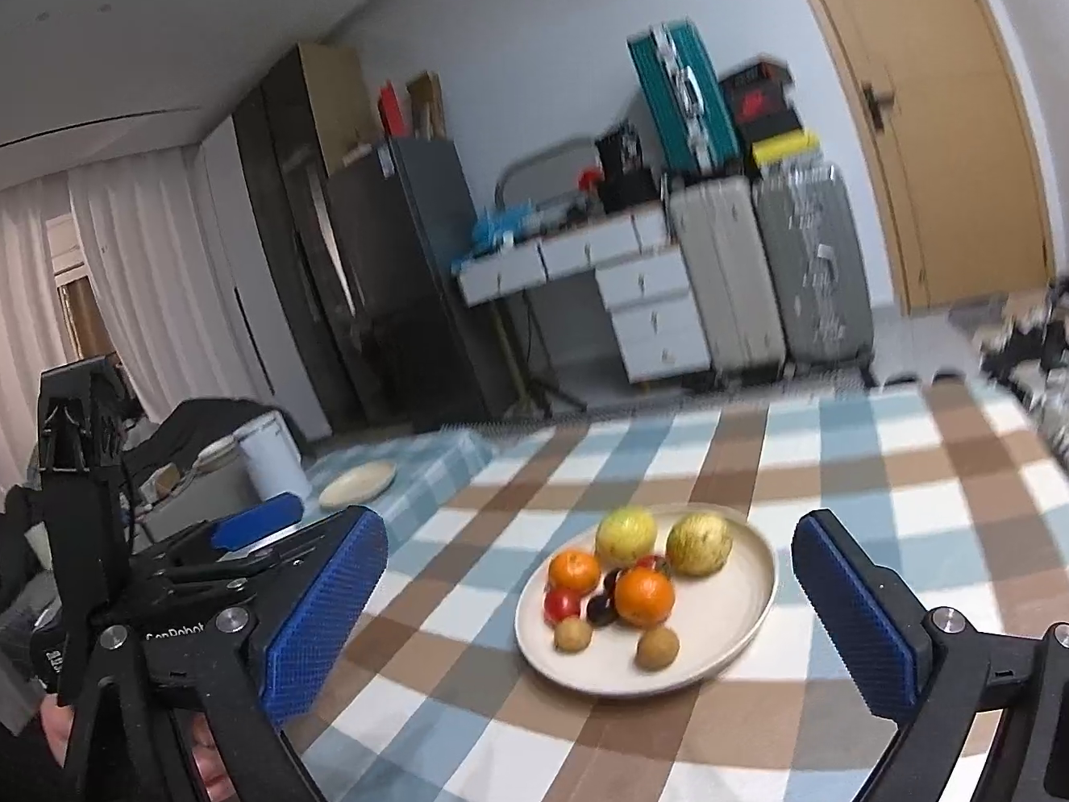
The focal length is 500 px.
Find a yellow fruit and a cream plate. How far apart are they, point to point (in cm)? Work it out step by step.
Yellow fruit: at (627, 534), depth ~ 38.8 cm
Cream plate: at (358, 484), depth ~ 100.6 cm
Offset in the image plane ~ 56.0 cm
Depth offset = 100.6 - 38.8 = 61.8 cm
Straight-line distance = sqrt(offset in the image plane**2 + depth offset**2) = sqrt(56.0**2 + 61.8**2) = 83.4 cm
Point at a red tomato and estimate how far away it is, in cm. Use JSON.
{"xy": [559, 604], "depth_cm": 34.7}
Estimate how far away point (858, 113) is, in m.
1.78
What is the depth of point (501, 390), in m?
2.43
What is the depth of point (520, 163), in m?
2.30
